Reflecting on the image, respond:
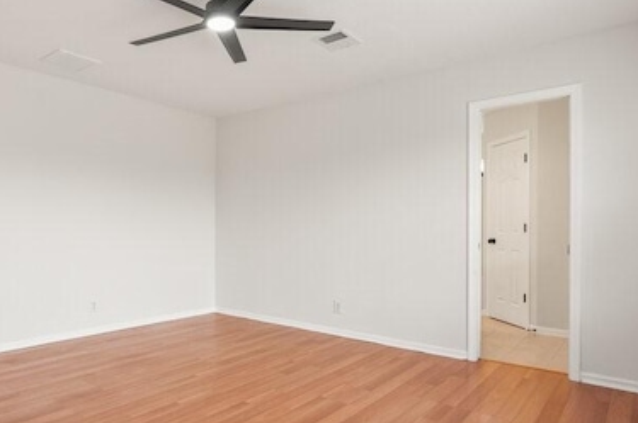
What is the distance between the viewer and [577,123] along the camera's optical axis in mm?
3932

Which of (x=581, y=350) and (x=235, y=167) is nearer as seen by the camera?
(x=581, y=350)

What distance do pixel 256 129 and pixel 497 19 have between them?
121 inches

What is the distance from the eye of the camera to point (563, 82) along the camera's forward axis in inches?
158

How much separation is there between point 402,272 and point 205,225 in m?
2.77

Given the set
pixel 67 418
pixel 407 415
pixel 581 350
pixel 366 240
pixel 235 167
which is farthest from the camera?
pixel 235 167

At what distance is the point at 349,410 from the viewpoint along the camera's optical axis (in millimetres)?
2894

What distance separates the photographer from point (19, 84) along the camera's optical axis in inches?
153

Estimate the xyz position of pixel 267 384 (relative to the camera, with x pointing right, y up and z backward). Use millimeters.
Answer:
(-407, -1315, -3262)

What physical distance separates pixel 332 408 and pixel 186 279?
3.31 metres

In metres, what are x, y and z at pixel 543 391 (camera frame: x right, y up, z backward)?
(1.57, -1.32, -3.51)

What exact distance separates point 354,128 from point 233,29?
239 centimetres

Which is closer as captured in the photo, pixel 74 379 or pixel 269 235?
pixel 74 379

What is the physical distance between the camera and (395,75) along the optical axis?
15.5 feet

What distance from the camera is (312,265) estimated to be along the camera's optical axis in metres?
5.26

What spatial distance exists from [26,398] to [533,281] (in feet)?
17.7

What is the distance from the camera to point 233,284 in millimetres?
5891

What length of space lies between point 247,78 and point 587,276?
343 cm

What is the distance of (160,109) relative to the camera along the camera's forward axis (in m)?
5.37

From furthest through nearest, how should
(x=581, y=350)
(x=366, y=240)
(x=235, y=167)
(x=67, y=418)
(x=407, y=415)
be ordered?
(x=235, y=167)
(x=366, y=240)
(x=581, y=350)
(x=407, y=415)
(x=67, y=418)

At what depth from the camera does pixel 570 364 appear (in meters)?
3.85

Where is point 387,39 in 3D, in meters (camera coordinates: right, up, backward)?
(0.50, 1.39, -3.84)
